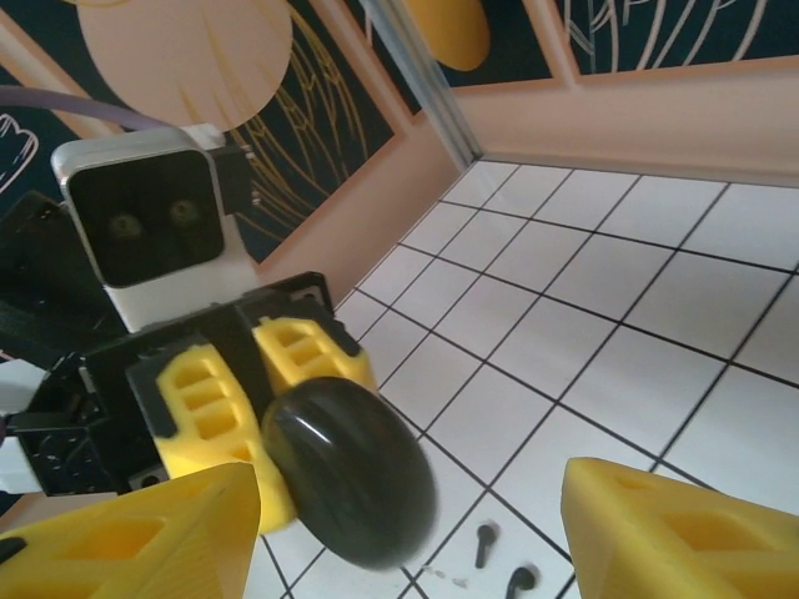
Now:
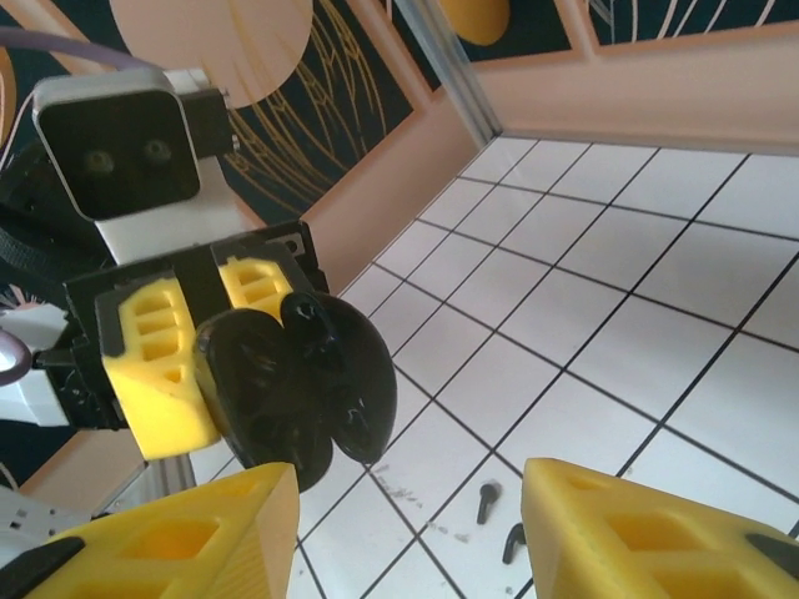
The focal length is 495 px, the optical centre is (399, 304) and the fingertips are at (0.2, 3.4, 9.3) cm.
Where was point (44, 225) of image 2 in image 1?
[35, 286]
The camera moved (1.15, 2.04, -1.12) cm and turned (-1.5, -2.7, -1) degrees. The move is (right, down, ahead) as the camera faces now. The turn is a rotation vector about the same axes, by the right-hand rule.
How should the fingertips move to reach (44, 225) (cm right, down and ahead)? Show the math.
In image 1: (35, 286)
Lens distortion: small
Corrected for the turn = (35, 286) rotated by (1.5, 2.7, 1) degrees = (70, 268)
Shift in y = 268 - 225 = 43 px
Pixels from centre = 268 - 304 = -36 px
Depth = (focal length × move down - pixels from centre × move ahead) / shift = (495 × 2.04 - (-36) × (-1.12)) / 43 = (1009.8 - 40.32) / 43 = 969.48 / 43 = 22.5 cm
Right of the camera ≈ -16.3 cm
Down from the camera ≈ -3.7 cm
From the fingertips = (right, down, depth) - fingertips = (-16.3, -3.7, 22.5) - (0.2, 3.4, 9.3) = (-16.5, -7.1, 13.2) cm
Would closing now pinch that exact spot? no
